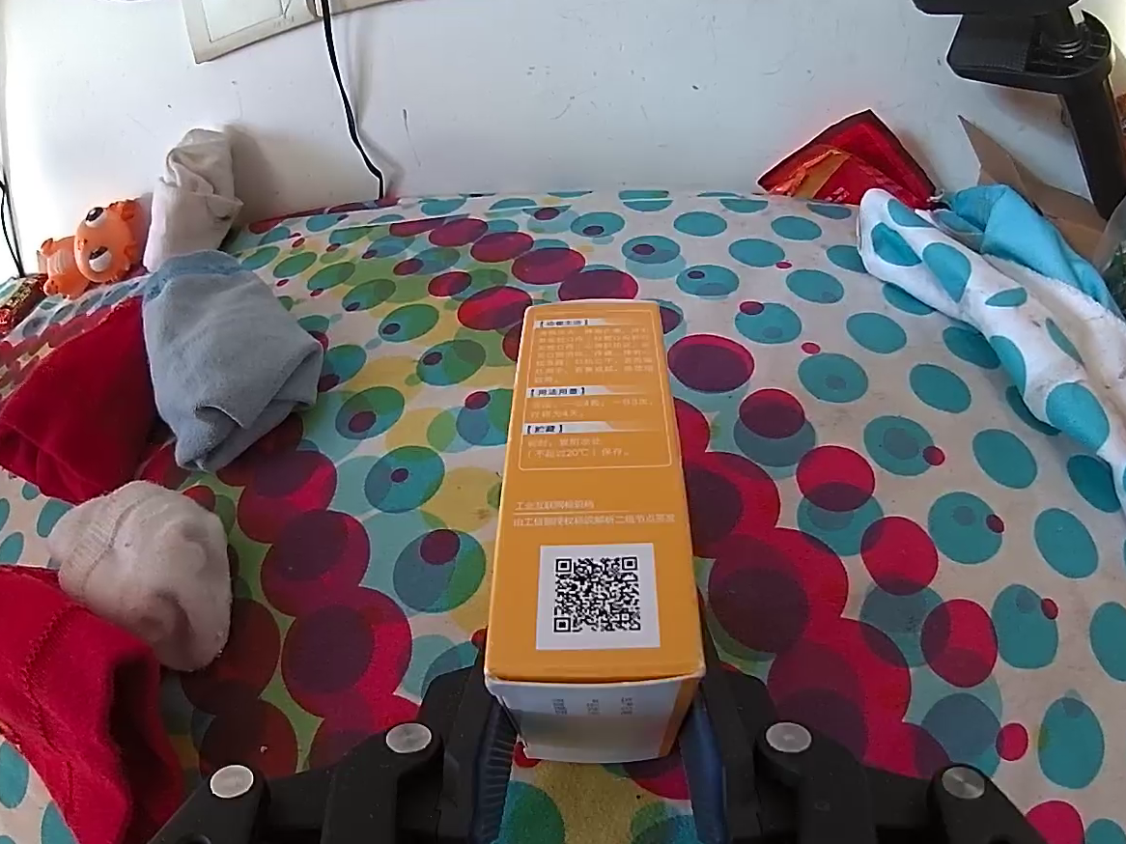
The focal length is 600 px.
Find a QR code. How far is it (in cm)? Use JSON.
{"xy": [598, 596], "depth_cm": 8.9}
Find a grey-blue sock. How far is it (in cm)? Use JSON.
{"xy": [226, 369], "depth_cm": 15.7}
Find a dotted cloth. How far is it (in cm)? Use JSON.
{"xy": [1031, 358], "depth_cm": 15.3}
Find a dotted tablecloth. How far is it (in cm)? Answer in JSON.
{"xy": [887, 494], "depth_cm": 15.2}
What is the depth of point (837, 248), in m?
0.238
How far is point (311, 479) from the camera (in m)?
0.169
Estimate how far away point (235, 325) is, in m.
0.167
